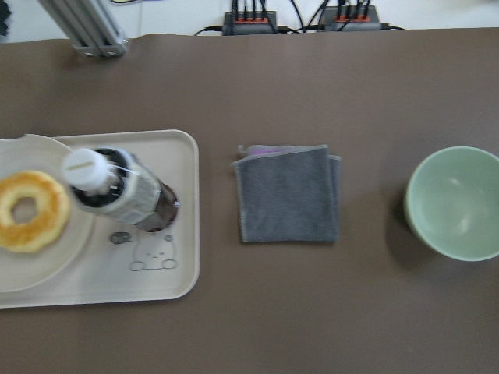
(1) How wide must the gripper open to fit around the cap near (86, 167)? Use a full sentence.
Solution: The real-world width of the cap near (86, 167) is close to 0.038 meters.
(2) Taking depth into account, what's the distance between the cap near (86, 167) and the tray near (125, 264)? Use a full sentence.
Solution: The straight-line distance between the cap near (86, 167) and the tray near (125, 264) is 0.195 meters.
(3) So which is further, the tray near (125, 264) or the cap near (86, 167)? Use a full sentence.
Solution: Comparing the cap near (86, 167) and the tray near (125, 264), the more distant object is the tray.
